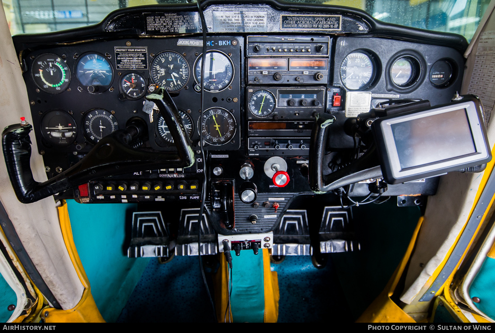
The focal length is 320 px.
Prompt: what depth is the avionics radio at (288, 59) at
(Unit: cm)
Response: roughly 63.2 centimetres

Prompt: So which is larger, the instrument panel at (233, 114) or else the avionics display screen at (431, 140)?
Response: the instrument panel

Prompt: Find the real distance, not the image one, between the instrument panel at (233, 114) and the warning placard at (311, 22). (Unit: cm)
Response: roughly 23.2 centimetres

Prompt: Please report the distance between the lens and the avionics display screen at (431, 140). (Unit: cm)
Response: roughly 45.9 centimetres

